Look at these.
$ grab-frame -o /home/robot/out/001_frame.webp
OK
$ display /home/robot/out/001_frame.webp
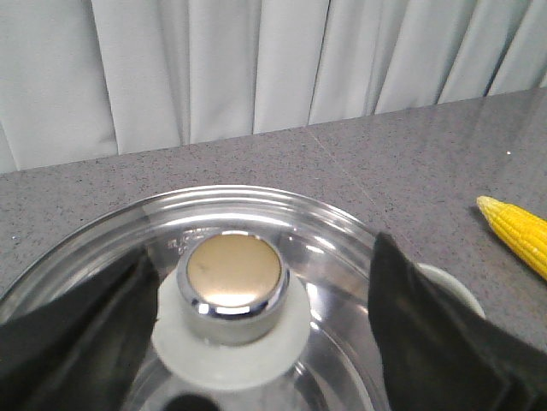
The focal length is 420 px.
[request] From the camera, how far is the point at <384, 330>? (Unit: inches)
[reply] About 4.0 inches.
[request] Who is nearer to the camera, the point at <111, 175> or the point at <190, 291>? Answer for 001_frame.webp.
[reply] The point at <190, 291>.
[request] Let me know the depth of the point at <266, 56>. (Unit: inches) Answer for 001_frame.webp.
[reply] About 21.7 inches.
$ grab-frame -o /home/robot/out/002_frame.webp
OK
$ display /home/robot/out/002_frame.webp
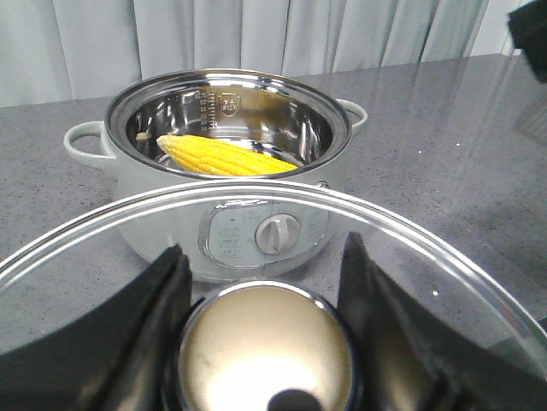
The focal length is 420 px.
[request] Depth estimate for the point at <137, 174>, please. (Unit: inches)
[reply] About 13.5 inches.
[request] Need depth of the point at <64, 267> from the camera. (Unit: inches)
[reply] About 16.2 inches.
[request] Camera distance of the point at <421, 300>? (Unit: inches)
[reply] About 16.2 inches.
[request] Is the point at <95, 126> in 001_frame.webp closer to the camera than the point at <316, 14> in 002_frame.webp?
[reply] Yes.
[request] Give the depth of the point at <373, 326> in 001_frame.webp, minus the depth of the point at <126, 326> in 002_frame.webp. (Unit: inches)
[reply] 1.1 inches.
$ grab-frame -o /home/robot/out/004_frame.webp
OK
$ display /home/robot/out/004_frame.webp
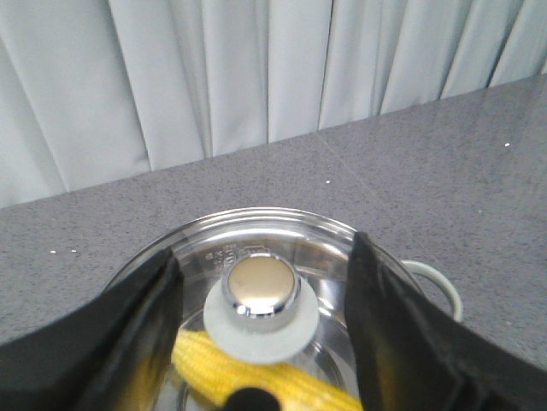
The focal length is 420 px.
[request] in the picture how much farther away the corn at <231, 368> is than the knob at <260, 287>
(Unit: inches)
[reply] About 2.7 inches.
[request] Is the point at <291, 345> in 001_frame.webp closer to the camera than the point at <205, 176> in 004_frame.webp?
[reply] Yes.
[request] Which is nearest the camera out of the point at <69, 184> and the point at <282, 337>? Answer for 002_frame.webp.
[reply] The point at <282, 337>.
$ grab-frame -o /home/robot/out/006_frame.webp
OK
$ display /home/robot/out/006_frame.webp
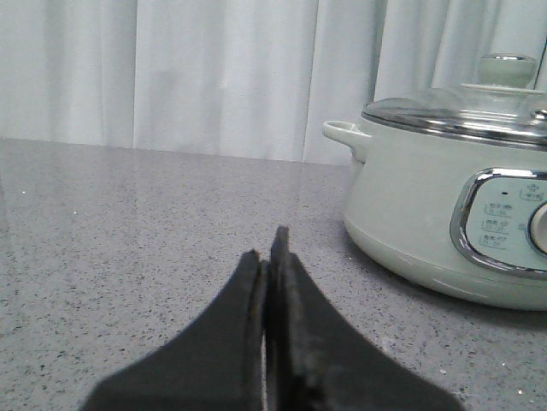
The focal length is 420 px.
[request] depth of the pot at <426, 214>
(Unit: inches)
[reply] About 12.5 inches.
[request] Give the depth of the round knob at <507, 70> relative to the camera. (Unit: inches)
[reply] About 14.1 inches.
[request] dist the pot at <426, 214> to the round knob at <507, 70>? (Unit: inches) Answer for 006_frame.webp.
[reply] About 6.0 inches.
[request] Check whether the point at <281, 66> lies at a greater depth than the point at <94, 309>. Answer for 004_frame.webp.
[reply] Yes.
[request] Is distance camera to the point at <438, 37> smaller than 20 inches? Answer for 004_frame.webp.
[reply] No.
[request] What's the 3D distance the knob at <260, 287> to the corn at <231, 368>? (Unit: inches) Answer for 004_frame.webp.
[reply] About 4.1 inches.
